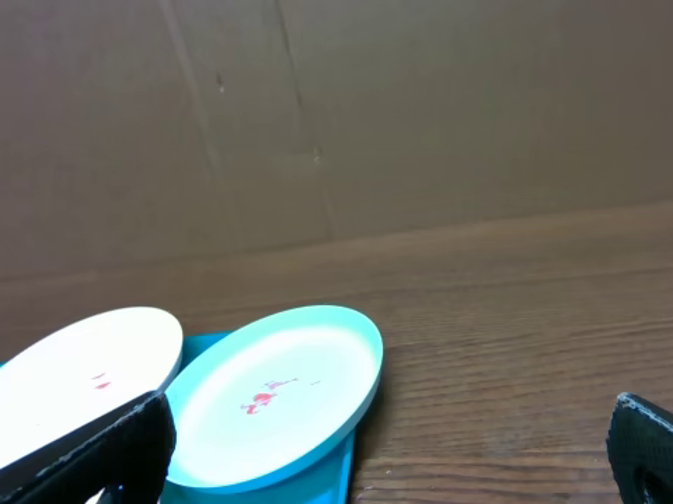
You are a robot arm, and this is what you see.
Query: Looking at the gripper, is the white plate at column 107, row 359 off to its left or its right?
Result: left
Query: How much does the wrist need to advance for the fingertips to be even with the white plate at column 107, row 359 (centimeters)? Roughly is fine. Don't use digits.
Result: twenty-eight centimetres
